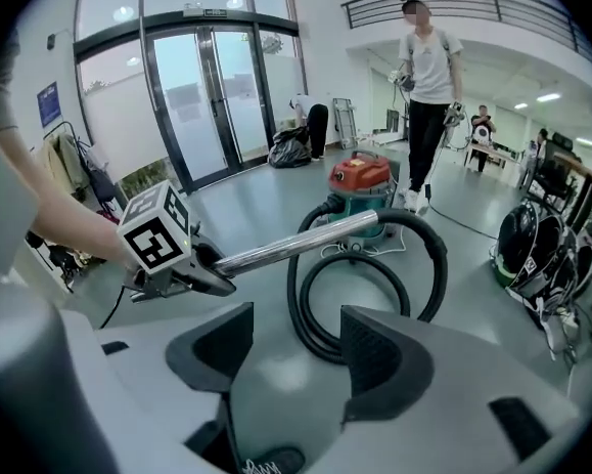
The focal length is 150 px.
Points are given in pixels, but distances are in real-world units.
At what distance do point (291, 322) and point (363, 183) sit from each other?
0.622 metres

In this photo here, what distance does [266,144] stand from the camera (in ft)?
8.306

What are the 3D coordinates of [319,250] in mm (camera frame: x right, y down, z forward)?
(129, 73, 840)

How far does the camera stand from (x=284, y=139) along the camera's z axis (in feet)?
6.963

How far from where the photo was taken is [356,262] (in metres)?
0.742

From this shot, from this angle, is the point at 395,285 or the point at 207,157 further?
the point at 207,157

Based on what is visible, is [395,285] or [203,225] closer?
[395,285]

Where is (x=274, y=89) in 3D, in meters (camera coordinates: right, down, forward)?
(-0.382, -2.587, 2.064)

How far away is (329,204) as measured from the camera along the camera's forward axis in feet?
2.156

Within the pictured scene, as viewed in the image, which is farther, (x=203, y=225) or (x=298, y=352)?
(x=203, y=225)

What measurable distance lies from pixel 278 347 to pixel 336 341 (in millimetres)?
209

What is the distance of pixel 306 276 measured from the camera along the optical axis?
2.194 ft

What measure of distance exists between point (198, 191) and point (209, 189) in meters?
0.198

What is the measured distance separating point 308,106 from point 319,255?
7.765ft

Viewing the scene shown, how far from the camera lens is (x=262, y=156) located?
2.582 m

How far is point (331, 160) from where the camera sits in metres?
2.368

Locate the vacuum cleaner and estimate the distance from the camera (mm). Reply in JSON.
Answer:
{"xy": [362, 174], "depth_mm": 570}

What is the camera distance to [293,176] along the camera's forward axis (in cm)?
191.6
